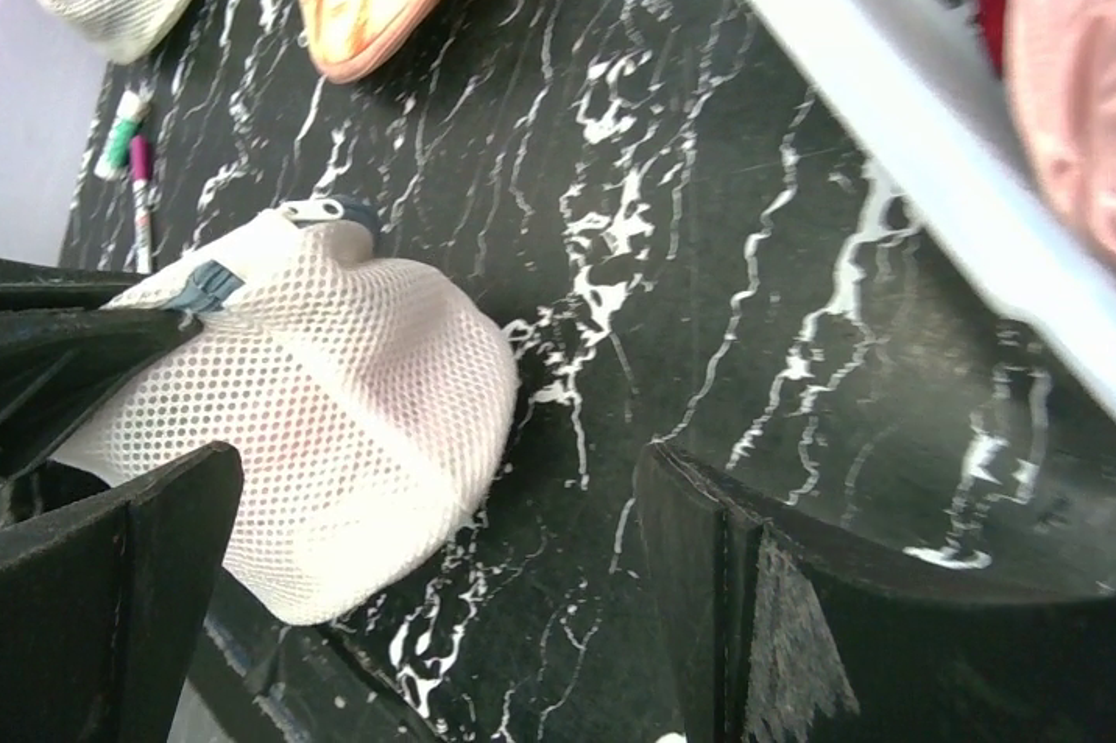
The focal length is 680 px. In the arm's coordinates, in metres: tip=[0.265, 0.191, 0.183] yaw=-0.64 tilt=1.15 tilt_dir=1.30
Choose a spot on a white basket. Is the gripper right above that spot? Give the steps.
White basket: at (887, 50)
Spot straight below the gripper: (700, 461)
Error right in the image ≈ 0.087 m
Error up in the image ≈ 0.094 m
Image right, in the arm's axes = (cos(yaw), sin(yaw)) = (cos(-0.64), sin(-0.64)) = (0.802, -0.597)
Image up, in the arm's axes = (-sin(yaw), cos(yaw)) = (0.597, 0.802)
Move = error right × image right + error up × image up = 0.087 × (0.802, -0.597) + 0.094 × (0.597, 0.802) = (0.126, 0.023) m
New position = tip + move = (0.265, 0.191) + (0.126, 0.023) = (0.391, 0.214) m
Length of the move = √(0.126² + 0.023²) = 0.128 m
Lined up (within 0.02 m)? 0.128 ≥ 0.02, so no
